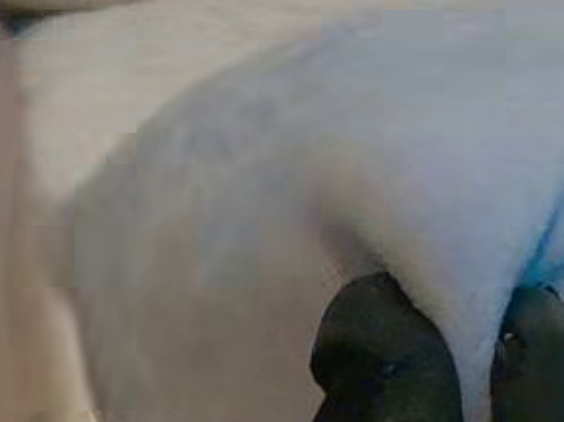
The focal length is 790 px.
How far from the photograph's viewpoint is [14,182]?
2.272ft

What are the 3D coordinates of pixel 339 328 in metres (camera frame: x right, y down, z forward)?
(0.006, 0.012, 0.081)

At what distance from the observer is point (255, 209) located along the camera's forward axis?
0.135 metres

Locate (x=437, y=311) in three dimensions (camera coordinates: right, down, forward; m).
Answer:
(0.016, 0.010, 0.080)

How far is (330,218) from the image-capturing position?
10.3cm

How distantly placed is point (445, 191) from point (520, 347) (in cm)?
2.4

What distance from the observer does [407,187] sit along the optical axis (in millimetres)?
93

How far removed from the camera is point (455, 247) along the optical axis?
0.275ft

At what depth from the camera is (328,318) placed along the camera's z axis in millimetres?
83

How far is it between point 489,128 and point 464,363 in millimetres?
44

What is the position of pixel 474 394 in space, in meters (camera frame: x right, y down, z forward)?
(0.018, 0.018, 0.073)

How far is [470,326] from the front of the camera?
0.078 meters

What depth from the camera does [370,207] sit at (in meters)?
0.095

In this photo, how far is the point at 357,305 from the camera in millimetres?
83
